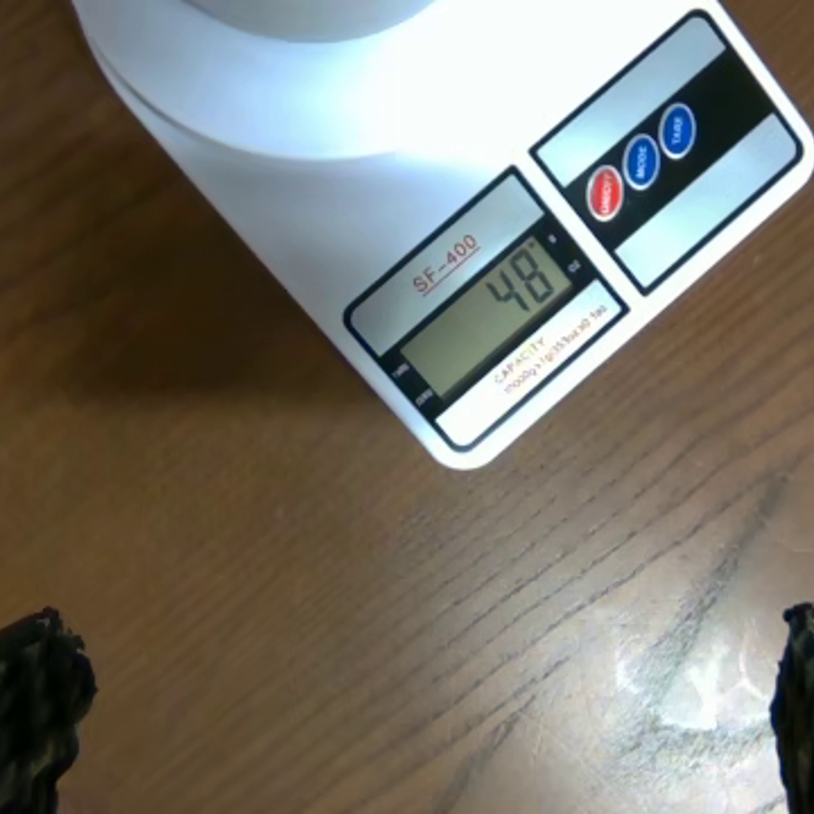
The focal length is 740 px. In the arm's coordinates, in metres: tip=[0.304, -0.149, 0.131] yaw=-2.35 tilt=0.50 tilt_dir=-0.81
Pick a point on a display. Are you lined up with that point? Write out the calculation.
Display: at (525, 283)
Where the gripper would land: (424, 531)
Offset right in the picture ≈ 0.029 m
Offset up in the picture ≈ 0.076 m
Picture right, in the arm's axes = (cos(yaw), sin(yaw)) = (cos(-2.35), sin(-2.35)) = (-0.703, -0.711)
Picture up, in the arm's axes = (-sin(yaw), cos(yaw)) = (0.711, -0.703)
Move = offset right × picture right + offset up × picture up = 0.029 × (-0.703, -0.711) + 0.076 × (0.711, -0.703) = (0.034, -0.074) m
Goal = tip + move = (0.304, -0.149) + (0.034, -0.074) = (0.338, -0.223) m
Length of the move = √(0.034² + (-0.074)²) = 0.081 m
Lined up (within 0.02 m)? 0.081 ≥ 0.02, so no
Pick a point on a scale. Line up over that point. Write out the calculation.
Scale: at (489, 166)
Where the gripper would land: (424, 531)
Offset right in the picture ≈ 0.017 m
Offset up in the picture ≈ 0.109 m
Picture right, in the arm's axes = (cos(yaw), sin(yaw)) = (cos(-2.35), sin(-2.35)) = (-0.703, -0.711)
Picture up, in the arm's axes = (-sin(yaw), cos(yaw)) = (0.711, -0.703)
Move = offset right × picture right + offset up × picture up = 0.017 × (-0.703, -0.711) + 0.109 × (0.711, -0.703) = (0.066, -0.089) m
Goal = tip + move = (0.304, -0.149) + (0.066, -0.089) = (0.370, -0.238) m
Length of the move = √(0.066² + (-0.089)²) = 0.111 m
Already lined up (within 0.02 m)? 0.111 ≥ 0.02, so no
